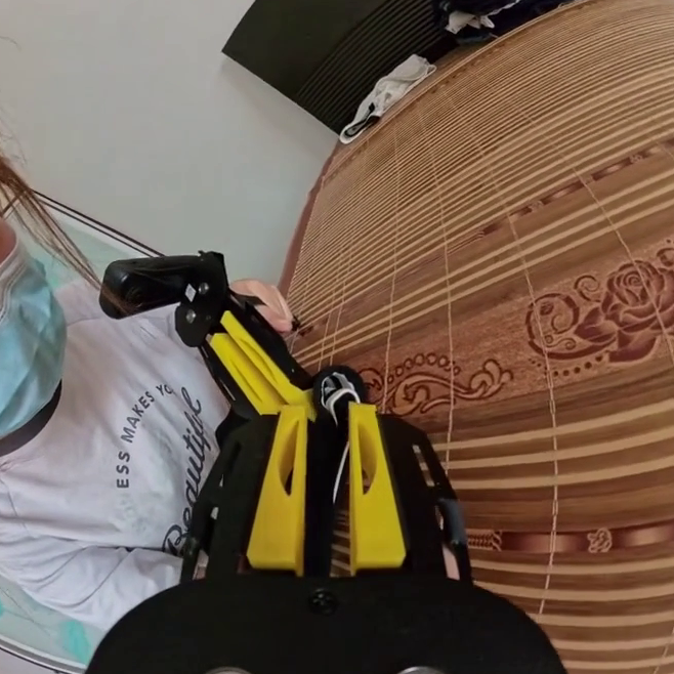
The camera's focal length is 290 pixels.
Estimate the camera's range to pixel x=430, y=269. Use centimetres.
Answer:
30.3 cm
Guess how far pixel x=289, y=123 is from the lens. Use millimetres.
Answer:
1357 mm
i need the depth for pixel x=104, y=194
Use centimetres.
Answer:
176.0 cm
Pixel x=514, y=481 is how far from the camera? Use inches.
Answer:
5.6 in
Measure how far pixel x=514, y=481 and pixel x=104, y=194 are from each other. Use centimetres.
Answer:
287.3 cm
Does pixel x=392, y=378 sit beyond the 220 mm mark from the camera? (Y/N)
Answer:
Y
